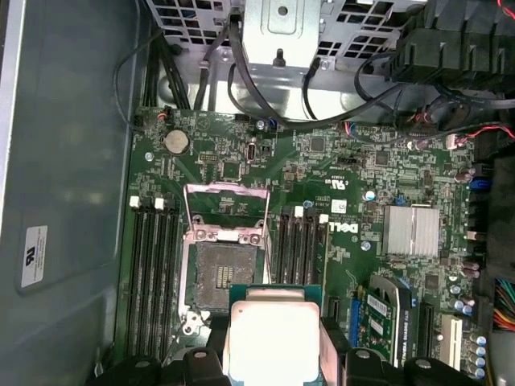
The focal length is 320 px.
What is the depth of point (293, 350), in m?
0.15
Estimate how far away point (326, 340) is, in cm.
13.3
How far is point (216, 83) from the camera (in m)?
0.30
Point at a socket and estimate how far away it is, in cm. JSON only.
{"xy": [221, 269], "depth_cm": 27.4}
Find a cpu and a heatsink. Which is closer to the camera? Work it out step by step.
Cpu: pixel (273, 336), depth ≈ 14.9 cm
Heatsink: pixel (412, 230), depth ≈ 27.0 cm
Depths: 14.9 < 27.0
Closer: cpu
